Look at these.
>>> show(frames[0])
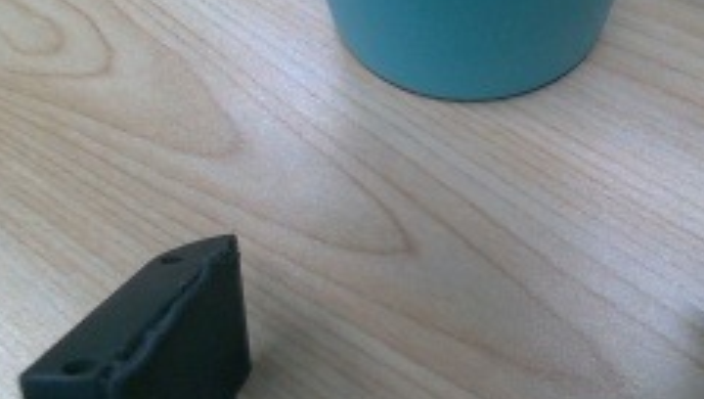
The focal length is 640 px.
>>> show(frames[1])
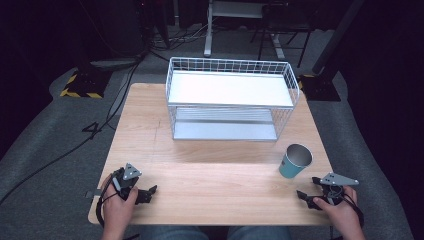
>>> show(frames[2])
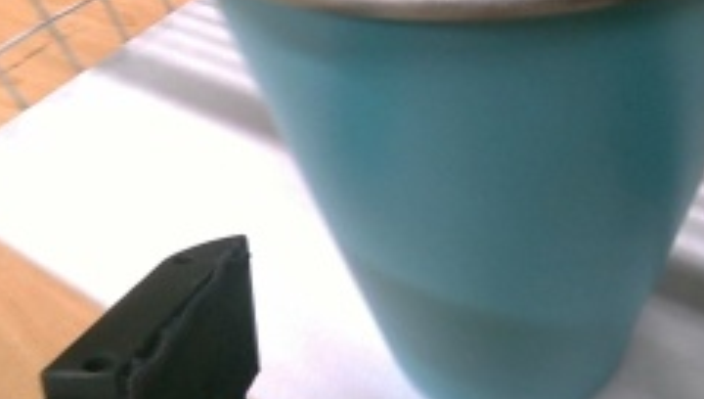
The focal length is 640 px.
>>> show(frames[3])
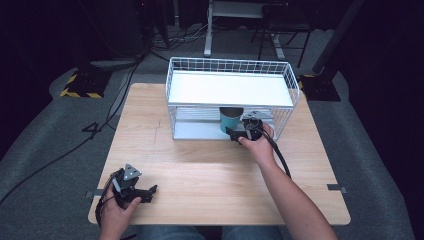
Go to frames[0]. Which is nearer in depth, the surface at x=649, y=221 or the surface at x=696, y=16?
the surface at x=649, y=221
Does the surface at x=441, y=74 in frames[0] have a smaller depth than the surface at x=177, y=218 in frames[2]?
yes
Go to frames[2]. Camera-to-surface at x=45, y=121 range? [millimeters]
284 mm
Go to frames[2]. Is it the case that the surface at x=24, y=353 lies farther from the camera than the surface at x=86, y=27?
no
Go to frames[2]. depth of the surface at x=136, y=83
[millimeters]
293 mm
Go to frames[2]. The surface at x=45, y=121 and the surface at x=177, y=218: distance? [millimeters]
94 mm
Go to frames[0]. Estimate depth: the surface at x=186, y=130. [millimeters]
135 mm
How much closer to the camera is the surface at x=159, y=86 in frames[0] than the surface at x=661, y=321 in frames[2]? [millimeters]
27 mm
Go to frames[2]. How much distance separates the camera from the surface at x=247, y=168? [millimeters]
242 mm
